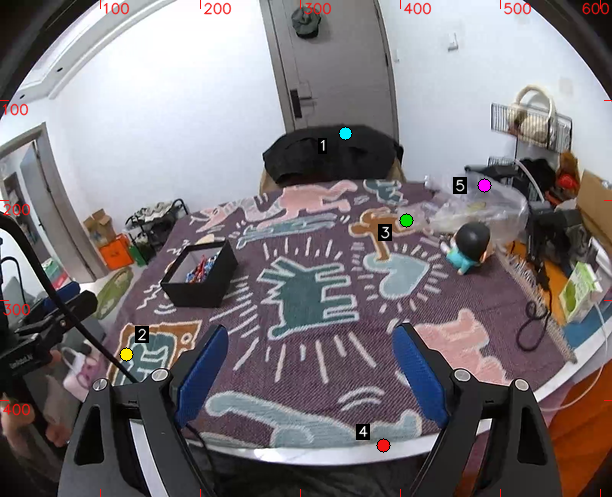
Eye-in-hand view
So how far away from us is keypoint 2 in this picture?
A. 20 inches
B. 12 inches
B.
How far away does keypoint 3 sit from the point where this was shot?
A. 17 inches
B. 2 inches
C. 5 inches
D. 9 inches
A.
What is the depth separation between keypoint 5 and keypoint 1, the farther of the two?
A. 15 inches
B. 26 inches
A.
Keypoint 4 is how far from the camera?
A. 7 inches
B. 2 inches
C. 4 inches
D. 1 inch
A.
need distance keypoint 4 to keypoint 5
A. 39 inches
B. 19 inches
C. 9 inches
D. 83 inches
B.
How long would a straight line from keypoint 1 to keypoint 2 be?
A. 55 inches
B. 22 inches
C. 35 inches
C.
